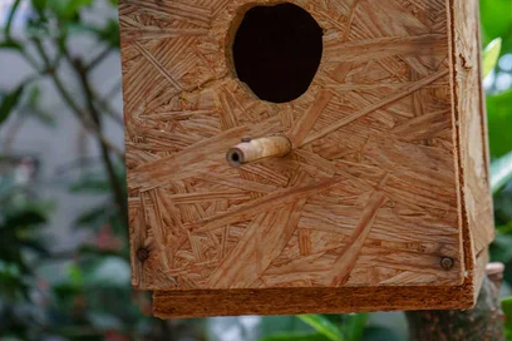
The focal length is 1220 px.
farther target (the spot at pixel 208,138, the spot at pixel 508,100)	spot at pixel 508,100
the wooden birdhouse at 303,110 camera range (millimetres)	570
depth of the wooden perch dowel at 259,149 (millimetres)	525
distance from camera to the spot at pixel 167,21 (millimetres)	584
the wooden birdhouse at 303,110 distance from the wooden perch dowel at 259,149 (millimetres)	51
the spot at pixel 303,174 depth (from camera) (millimetres)	570
